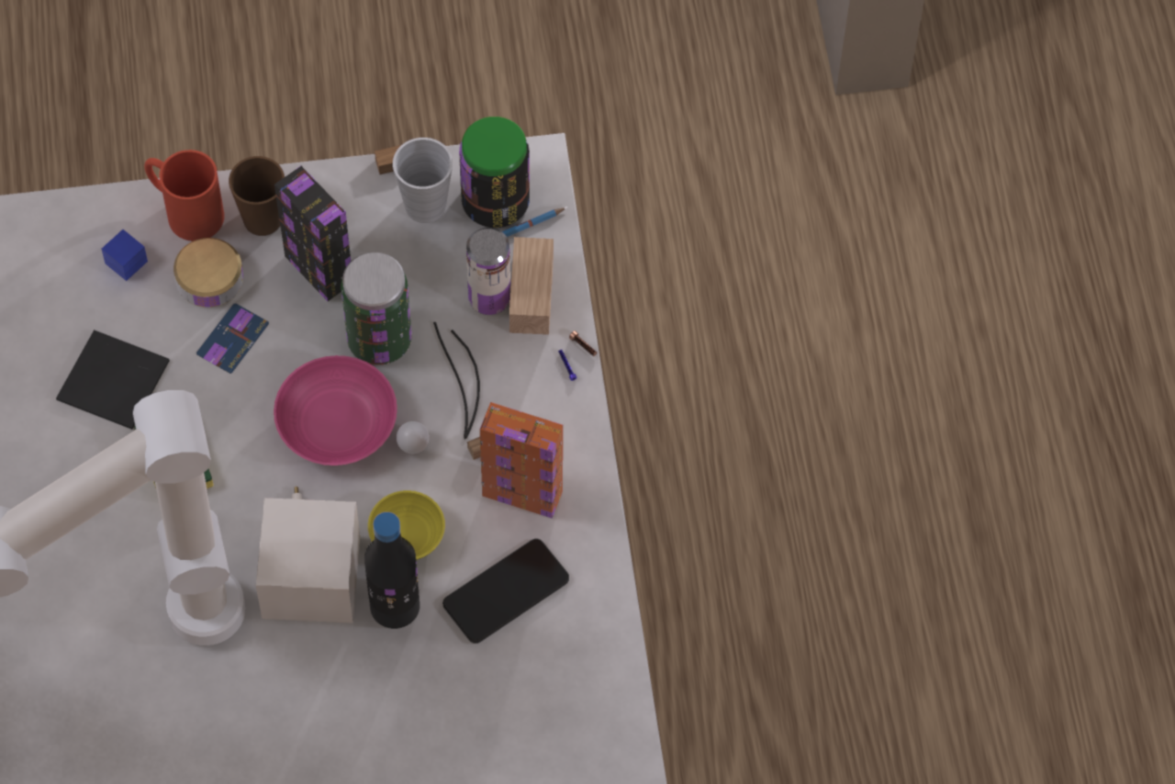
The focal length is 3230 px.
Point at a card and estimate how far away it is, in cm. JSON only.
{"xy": [232, 338], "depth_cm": 402.6}
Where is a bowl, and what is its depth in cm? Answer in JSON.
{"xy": [413, 520], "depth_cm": 391.1}
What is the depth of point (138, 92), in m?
5.299
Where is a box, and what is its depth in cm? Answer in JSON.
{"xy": [521, 460], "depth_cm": 380.4}
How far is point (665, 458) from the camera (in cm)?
500.3
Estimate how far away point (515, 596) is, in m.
3.862
